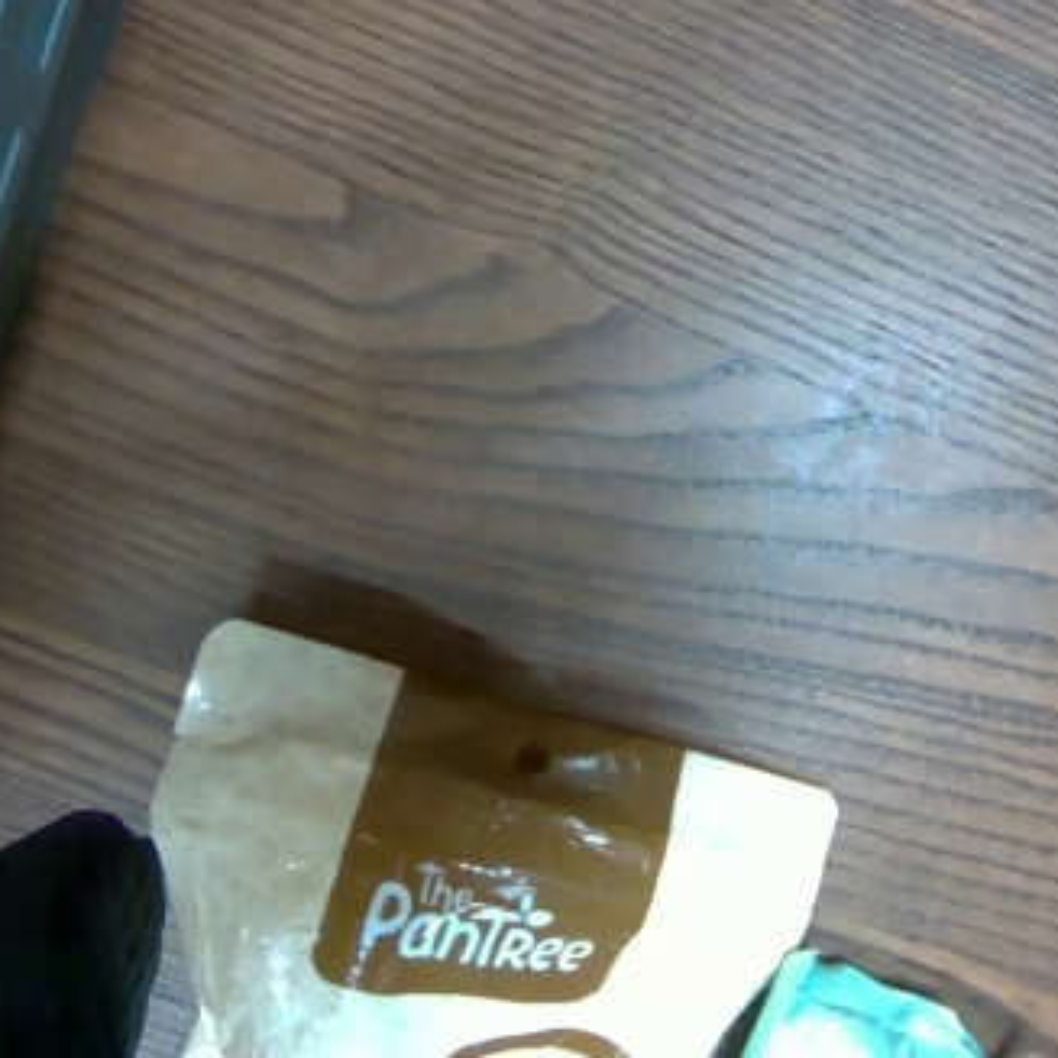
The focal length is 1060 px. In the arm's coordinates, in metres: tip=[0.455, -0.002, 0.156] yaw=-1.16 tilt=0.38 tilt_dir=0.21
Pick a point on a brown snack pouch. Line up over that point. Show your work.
Brown snack pouch: pixel (493, 888)
Going straight down, the gripper lands at: (588, 589)
Offset right in the picture ≈ -0.021 m
Offset up in the picture ≈ -0.061 m
Picture right, in the arm's axes = (cos(yaw), sin(yaw)) = (cos(-1.16), sin(-1.16)) = (0.399, -0.917)
Picture up, in the arm's axes = (-sin(yaw), cos(yaw)) = (0.917, 0.399)
Move = offset right × picture right + offset up × picture up = -0.021 × (0.399, -0.917) + (-0.061) × (0.917, 0.399) = (-0.064, -0.005) m
New position = tip + move = (0.455, -0.002) + (-0.064, -0.005) = (0.391, -0.007) m
Distance to move = √((-0.064)² + (-0.005)²) = 0.064 m
Lined up to begin with (within 0.02 m)? 0.064 ≥ 0.02, so no
